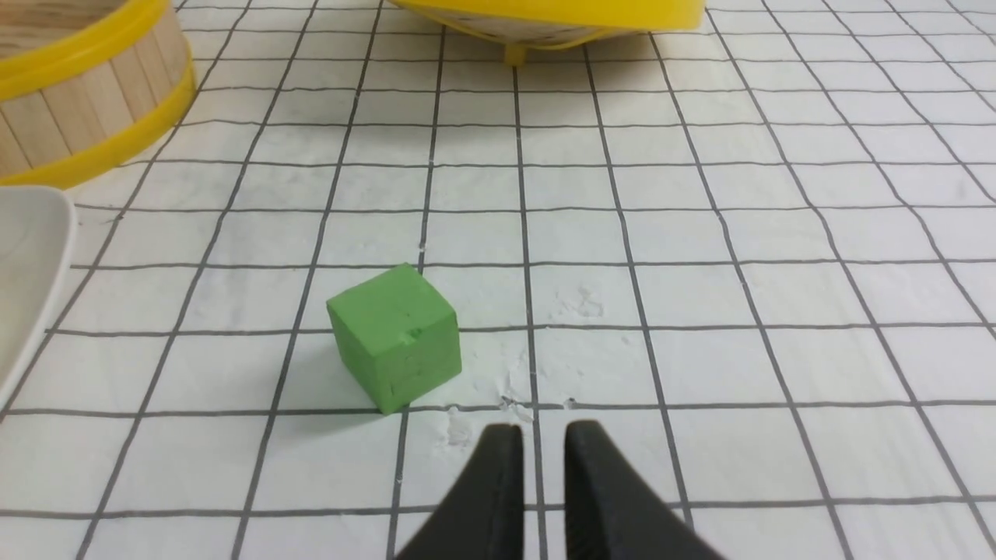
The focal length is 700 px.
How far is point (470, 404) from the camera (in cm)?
25.0
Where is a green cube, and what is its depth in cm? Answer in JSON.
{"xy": [392, 316], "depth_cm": 23.5}
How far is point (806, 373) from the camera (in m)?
0.26
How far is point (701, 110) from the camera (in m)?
0.41
